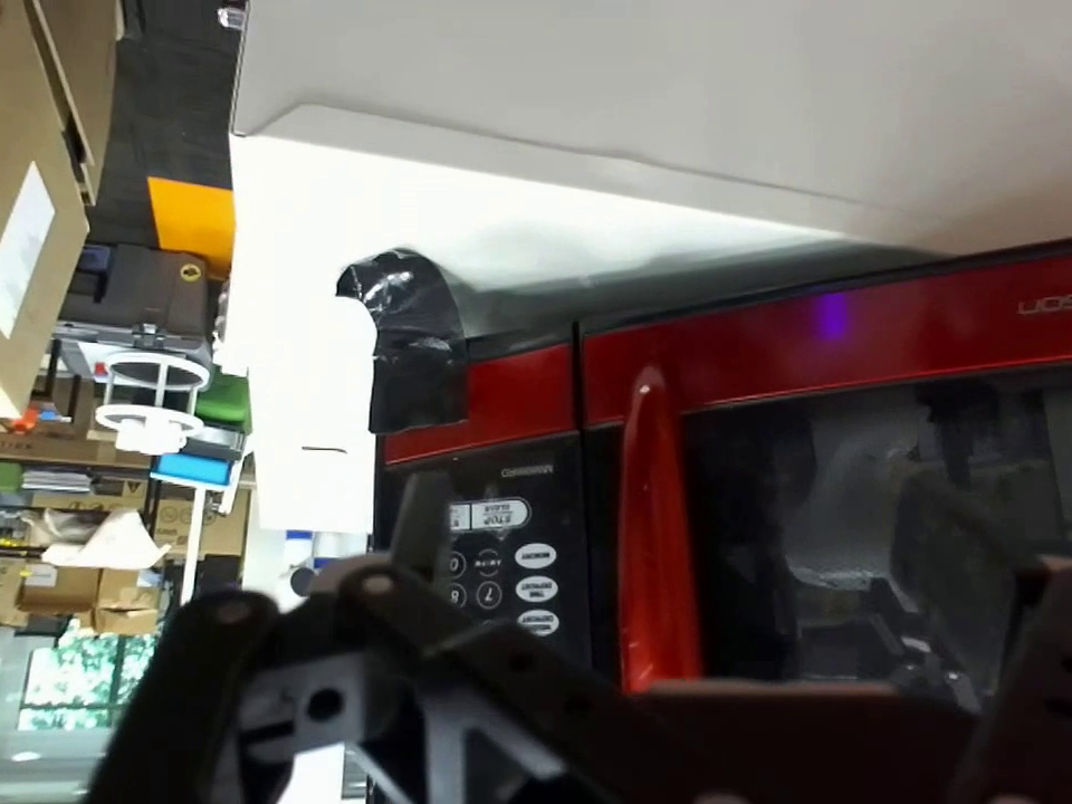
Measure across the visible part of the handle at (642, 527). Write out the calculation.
Physical span ≈ 2.5 cm
Edge pixels: (617, 530), (688, 524)
Span in the image = √((688 − 617)² + (530 − 524)²) = 71 px
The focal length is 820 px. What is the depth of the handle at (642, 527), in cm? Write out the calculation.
Depth = focal length × physical span / span in the image = 820 × 2.5 / 71 = 28.9 cm
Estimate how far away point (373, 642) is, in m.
0.106
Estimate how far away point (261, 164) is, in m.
0.283
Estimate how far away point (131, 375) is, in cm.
283.6
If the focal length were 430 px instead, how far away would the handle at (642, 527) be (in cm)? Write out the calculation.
Depth = focal length × physical span / span in the image = 430 × 2.5 / 71 = 15.1 cm
